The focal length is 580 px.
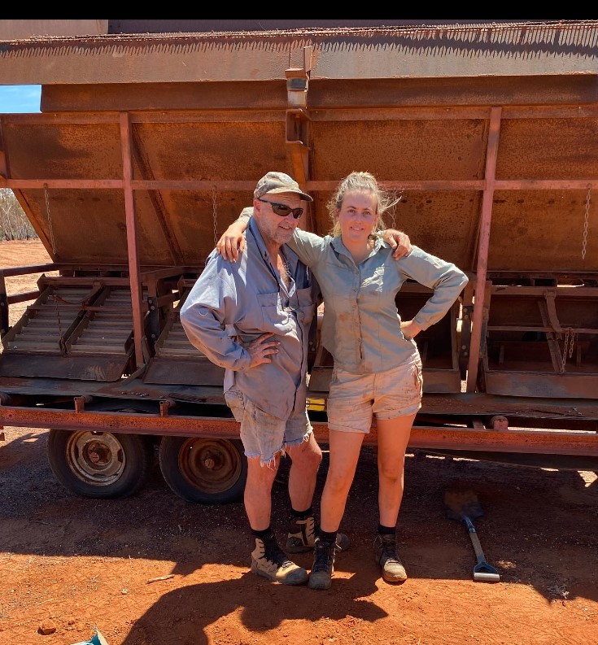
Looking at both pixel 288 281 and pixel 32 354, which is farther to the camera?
pixel 32 354

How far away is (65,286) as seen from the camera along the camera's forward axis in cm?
534

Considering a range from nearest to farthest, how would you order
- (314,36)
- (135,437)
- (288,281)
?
(288,281) → (314,36) → (135,437)

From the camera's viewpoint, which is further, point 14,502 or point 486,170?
point 14,502

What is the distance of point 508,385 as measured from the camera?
4043mm

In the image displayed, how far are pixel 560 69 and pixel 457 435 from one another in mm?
2314

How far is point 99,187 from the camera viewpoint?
4.24 m

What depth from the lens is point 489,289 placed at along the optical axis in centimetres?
417

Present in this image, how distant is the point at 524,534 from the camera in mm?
3916

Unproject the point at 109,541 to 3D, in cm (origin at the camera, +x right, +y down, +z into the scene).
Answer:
(-128, 147, 394)

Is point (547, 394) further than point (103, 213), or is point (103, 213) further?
point (103, 213)

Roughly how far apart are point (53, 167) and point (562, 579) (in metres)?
4.60

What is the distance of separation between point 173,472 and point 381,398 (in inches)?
79.0

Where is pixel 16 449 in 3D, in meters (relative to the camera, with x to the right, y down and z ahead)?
(-2.74, 1.23, 5.67)

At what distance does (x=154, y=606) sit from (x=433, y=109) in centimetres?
345

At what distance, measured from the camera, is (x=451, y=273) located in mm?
3025

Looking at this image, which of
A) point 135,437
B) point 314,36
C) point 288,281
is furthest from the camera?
point 135,437

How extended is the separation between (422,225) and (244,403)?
2.34m

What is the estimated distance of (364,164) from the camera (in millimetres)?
4223

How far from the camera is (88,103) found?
13.6 ft

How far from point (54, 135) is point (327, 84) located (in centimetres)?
213

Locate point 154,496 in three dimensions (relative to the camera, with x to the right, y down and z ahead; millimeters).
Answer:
(-1119, 1353, 4543)

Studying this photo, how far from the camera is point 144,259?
5.36 metres
